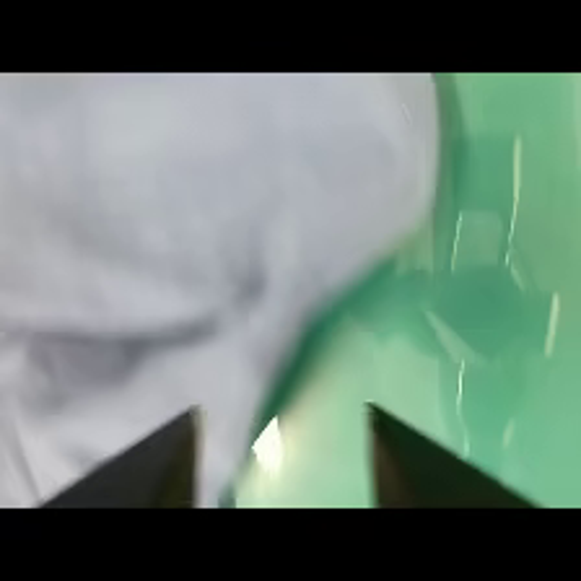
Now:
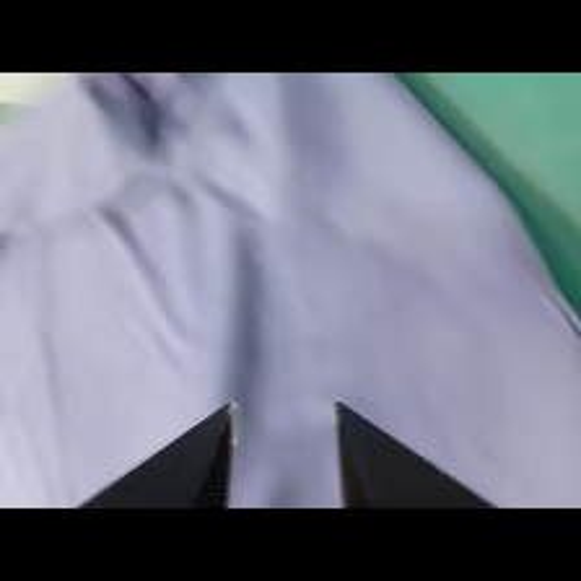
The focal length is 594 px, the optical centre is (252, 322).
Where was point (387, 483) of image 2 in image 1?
on the gripper
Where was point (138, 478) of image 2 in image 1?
on the gripper
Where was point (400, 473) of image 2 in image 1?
on the gripper
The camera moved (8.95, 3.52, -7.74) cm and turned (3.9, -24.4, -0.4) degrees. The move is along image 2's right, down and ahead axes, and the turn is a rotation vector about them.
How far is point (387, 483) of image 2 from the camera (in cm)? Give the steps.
Same point in image 1: it moves with the camera, so can't triangulate
Depth by eye ≈ 13.8 cm
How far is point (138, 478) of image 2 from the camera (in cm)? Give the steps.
Same point in image 1: it moves with the camera, so can't triangulate
Depth by eye ≈ 14.2 cm
